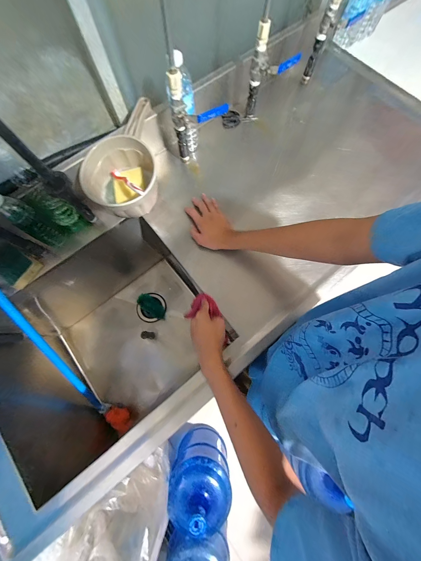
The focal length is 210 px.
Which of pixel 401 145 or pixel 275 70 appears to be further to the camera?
pixel 401 145

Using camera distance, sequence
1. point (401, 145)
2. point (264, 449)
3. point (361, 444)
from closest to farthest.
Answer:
point (361, 444) < point (264, 449) < point (401, 145)

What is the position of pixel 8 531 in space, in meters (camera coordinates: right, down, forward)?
(-0.381, 0.474, 0.398)

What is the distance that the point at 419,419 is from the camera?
6.07 inches

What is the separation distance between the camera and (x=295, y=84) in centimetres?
69.9

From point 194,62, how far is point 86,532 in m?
1.32

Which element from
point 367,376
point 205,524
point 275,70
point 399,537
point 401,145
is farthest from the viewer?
point 205,524

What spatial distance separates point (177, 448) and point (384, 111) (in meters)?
1.53

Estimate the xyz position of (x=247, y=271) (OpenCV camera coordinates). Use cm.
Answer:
(9.9, -2.3, 56.4)

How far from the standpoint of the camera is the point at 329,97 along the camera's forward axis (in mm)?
716

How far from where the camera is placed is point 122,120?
1.840 ft

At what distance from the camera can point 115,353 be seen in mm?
874

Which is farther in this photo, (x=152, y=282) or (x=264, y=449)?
(x=152, y=282)

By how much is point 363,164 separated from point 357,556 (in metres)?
0.79

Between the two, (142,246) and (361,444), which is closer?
(361,444)

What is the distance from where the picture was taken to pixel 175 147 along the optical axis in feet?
2.00

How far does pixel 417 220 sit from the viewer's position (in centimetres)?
23.1

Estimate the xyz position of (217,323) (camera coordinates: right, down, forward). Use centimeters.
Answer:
(1.5, 8.9, 44.1)

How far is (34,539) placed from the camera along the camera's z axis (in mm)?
391

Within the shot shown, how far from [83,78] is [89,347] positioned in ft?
2.73

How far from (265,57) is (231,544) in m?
1.96

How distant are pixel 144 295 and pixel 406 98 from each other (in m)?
1.09

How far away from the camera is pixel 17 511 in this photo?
0.40 meters
